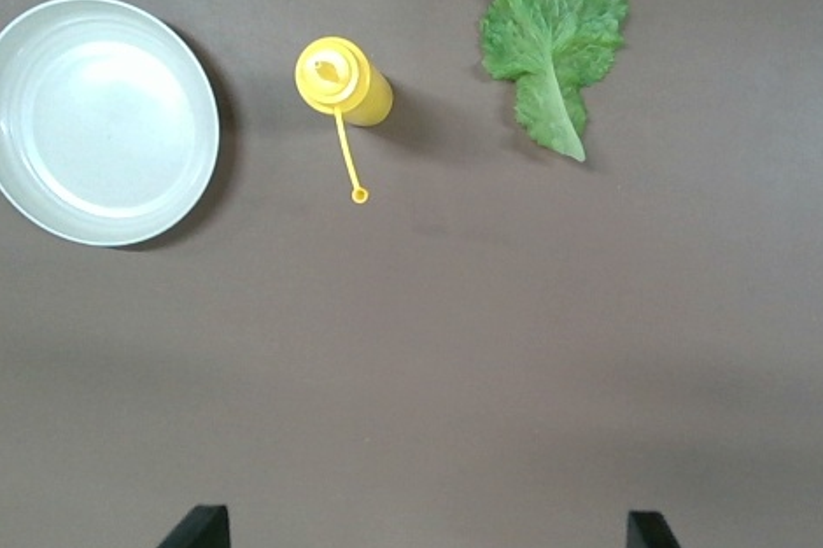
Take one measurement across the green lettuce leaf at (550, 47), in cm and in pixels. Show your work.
Real size ≈ 11.1 cm
Endpoints: (481, 25), (609, 67)
Size in pixels = √((609 - 481)² + (67 - 25)²) = 135 px
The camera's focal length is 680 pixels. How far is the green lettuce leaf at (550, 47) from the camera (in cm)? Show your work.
Distance = focal length · real size / size in pixels = 680 · 11.1 / 135 = 55.9 cm
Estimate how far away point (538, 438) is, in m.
0.616
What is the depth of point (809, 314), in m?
0.597
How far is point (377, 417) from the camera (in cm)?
61.4
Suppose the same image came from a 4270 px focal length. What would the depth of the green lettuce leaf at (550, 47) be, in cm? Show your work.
Distance = focal length · real size / size in pixels = 4270 · 11.1 / 135 = 351.1 cm
